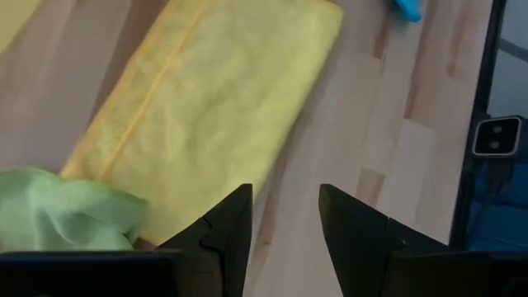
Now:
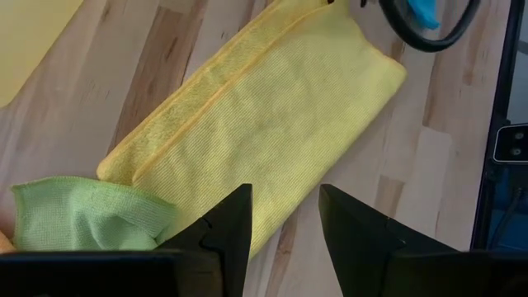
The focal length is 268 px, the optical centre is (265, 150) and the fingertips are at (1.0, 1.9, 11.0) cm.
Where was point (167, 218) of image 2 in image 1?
[139, 213]
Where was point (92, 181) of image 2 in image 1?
[51, 176]
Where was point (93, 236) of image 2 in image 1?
[58, 232]
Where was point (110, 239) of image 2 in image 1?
[76, 236]
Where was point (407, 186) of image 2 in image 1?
[388, 179]
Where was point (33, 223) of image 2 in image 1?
out of view
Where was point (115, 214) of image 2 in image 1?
[80, 211]
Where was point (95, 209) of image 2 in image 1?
[56, 206]
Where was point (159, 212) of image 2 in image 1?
[129, 208]
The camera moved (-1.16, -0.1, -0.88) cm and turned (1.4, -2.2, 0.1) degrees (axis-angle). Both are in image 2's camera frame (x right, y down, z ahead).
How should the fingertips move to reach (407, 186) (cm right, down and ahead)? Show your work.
Match in image 1: (388, 179)
Lens distortion: small
With the camera's turn undone = (388, 179) rotated by (-1.4, 2.2, -0.1) degrees = (401, 186)
Disparity in x = 401 - 407 = -6 px, too small to triangulate
Depth by eye ≈ 29.6 cm
Right of the camera = (x - centre x) × depth / focal length = (407 - 265) × 29.6 / 268 = 15.7 cm
Down from the camera = (y - centre y) × depth / focal length = (186 - 150) × 29.6 / 268 = 4.0 cm
From the fingertips = (right, down, depth) - fingertips = (15.7, 4.0, 29.6) - (1.0, 1.9, 11.0) = (14.7, 2.1, 18.6) cm
Between the fingers? no
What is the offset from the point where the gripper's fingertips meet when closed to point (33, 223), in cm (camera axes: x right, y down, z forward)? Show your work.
Match in image 1: out of view, so can't triangulate
Depth by eye ≈ 22.0 cm
Right of the camera ≈ -19.3 cm
Down from the camera ≈ 6.0 cm
From the fingertips = (right, down, depth) - fingertips = (-19.3, 6.0, 22.0) - (1.0, 1.9, 11.0) = (-20.3, 4.1, 11.0) cm
Between the fingers? no
